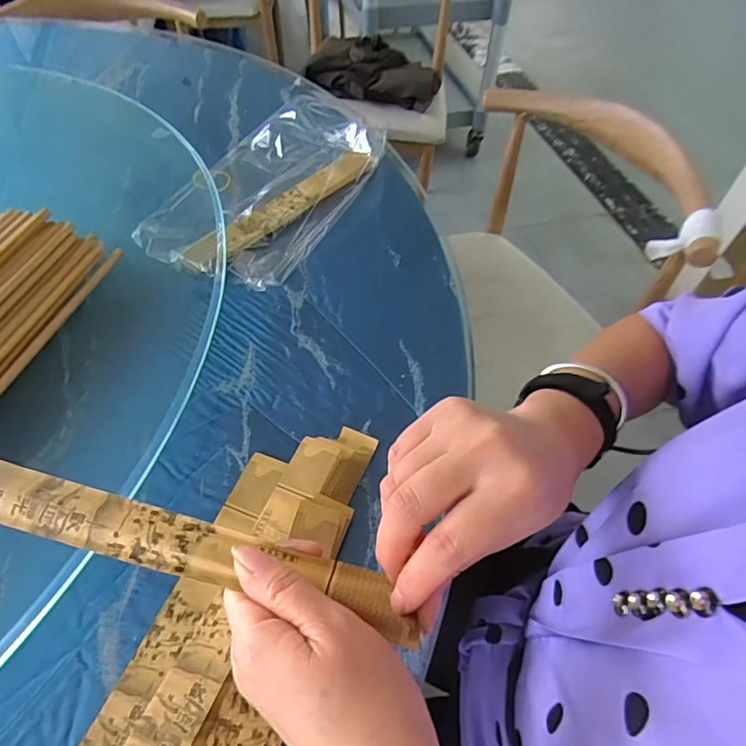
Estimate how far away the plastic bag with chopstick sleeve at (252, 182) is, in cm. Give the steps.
Edge pixels: (169, 263), (347, 109)
True size ≈ 26.2 cm
Size in pixels = √((347 - 169)² + (263 - 109)²) = 235 px
Focal length ≈ 490 px
Depth = focal length × true size / size in pixels = 490 × 26.2 / 235 = 54.6 cm
